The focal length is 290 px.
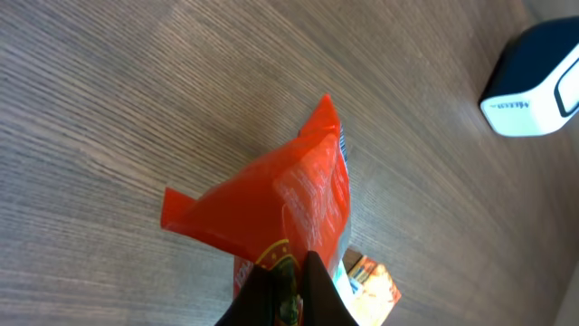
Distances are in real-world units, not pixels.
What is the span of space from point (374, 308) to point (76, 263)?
0.227 metres

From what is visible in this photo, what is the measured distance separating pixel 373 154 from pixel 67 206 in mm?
220

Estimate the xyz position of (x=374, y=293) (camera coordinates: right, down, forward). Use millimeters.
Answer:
(74, 113, 254)

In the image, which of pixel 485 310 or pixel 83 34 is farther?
pixel 485 310

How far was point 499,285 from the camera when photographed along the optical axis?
496 millimetres

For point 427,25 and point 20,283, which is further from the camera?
point 427,25

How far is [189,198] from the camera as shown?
0.577 feet

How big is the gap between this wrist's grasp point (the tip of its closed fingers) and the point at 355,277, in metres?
0.189

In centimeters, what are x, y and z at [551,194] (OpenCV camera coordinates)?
(49.6, 5.8, 55.0)

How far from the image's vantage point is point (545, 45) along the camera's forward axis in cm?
30.4

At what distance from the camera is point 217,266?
0.198m

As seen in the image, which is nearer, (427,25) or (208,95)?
(208,95)

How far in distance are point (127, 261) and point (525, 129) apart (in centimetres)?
42.0

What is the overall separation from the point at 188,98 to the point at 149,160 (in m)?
0.041

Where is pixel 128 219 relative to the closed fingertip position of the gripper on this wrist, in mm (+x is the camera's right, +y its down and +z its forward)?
(-89, -3, 67)

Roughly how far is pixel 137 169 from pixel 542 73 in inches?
14.76

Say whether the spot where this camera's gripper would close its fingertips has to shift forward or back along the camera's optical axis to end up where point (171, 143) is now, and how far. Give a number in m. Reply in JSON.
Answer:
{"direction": "forward", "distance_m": 0.072}

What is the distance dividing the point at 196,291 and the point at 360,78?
0.198 metres

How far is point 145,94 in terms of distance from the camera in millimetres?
156

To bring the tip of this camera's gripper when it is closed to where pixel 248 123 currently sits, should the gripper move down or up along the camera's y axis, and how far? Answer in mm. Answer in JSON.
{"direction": "up", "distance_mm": 60}

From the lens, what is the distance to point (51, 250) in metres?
0.146

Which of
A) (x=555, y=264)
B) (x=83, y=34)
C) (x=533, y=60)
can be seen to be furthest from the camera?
(x=555, y=264)

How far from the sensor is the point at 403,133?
10.93 inches

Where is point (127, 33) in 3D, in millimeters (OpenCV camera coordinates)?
(-82, -65, 146)

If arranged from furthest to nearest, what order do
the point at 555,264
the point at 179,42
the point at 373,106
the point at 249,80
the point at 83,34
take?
1. the point at 555,264
2. the point at 373,106
3. the point at 249,80
4. the point at 179,42
5. the point at 83,34

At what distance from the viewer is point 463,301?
1.402ft

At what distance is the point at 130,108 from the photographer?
153 mm
